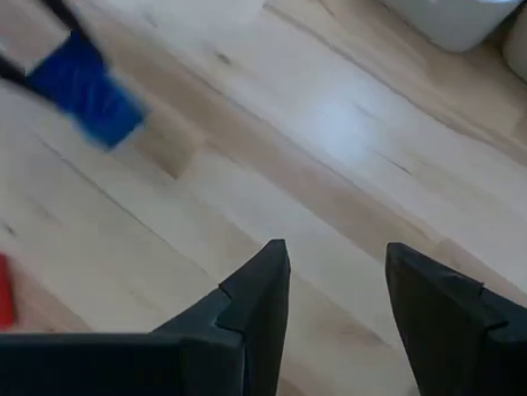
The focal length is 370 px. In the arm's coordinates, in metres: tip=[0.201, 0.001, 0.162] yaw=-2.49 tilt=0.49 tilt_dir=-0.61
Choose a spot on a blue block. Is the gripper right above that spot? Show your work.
Blue block: pixel (72, 78)
Spot straight below the gripper: (355, 242)
Gap right in the image: about -0.158 m
Gap up in the image: about 0.096 m
Image right, in the arm's axes = (cos(yaw), sin(yaw)) = (cos(-2.49), sin(-2.49)) = (-0.795, -0.606)
Image up, in the arm's axes = (-sin(yaw), cos(yaw)) = (0.606, -0.795)
Move = gap right * image right + gap up * image up = -0.158 * (-0.795, -0.606) + 0.096 * (0.606, -0.795) = (0.184, 0.019) m
Target = tip + move = (0.201, 0.001) + (0.184, 0.019) = (0.385, 0.020) m
Distance to move = sqrt(0.184^2 + 0.019^2) = 0.185 m
Lined up (within 0.02 m)? 0.185 >= 0.02, so no
